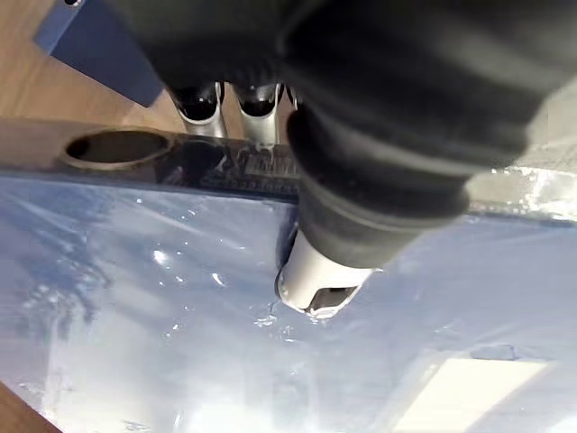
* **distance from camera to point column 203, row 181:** 7.6 cm
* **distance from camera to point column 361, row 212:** 6.8 cm
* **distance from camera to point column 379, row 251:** 8.6 cm
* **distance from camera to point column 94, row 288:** 13.7 cm
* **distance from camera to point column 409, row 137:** 5.5 cm
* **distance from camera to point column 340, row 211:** 6.9 cm
